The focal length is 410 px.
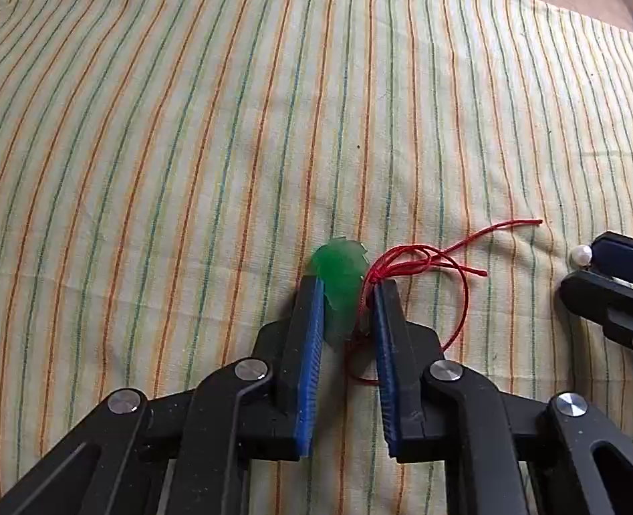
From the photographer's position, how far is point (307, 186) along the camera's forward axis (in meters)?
0.130

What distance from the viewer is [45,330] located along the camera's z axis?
10.7 cm

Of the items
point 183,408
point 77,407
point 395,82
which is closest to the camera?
point 183,408

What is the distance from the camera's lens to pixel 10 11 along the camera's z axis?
0.130m

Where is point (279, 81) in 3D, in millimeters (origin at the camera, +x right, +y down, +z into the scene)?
(-14, -62, 138)

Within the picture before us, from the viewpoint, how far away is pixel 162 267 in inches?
4.63

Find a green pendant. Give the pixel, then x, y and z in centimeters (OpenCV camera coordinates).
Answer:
(339, 263), at (0.7, 0.2, 12.4)

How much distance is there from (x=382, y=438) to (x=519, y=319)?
0.060 m

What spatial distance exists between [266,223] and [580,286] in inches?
4.31

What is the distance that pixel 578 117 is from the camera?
6.16 inches

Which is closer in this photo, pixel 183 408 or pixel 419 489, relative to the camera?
pixel 183 408

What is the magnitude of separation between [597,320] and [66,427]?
17.7cm

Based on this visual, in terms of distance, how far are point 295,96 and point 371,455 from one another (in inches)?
4.77

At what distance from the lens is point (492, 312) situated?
12.8cm

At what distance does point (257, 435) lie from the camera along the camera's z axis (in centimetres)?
7.2

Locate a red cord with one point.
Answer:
(433, 260)

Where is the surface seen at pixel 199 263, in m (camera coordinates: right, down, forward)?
(-0.035, 0.003, 0.120)

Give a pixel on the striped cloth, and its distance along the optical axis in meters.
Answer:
[142, 133], 0.126 meters

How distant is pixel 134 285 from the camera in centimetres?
11.5

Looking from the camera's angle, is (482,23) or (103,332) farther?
(482,23)
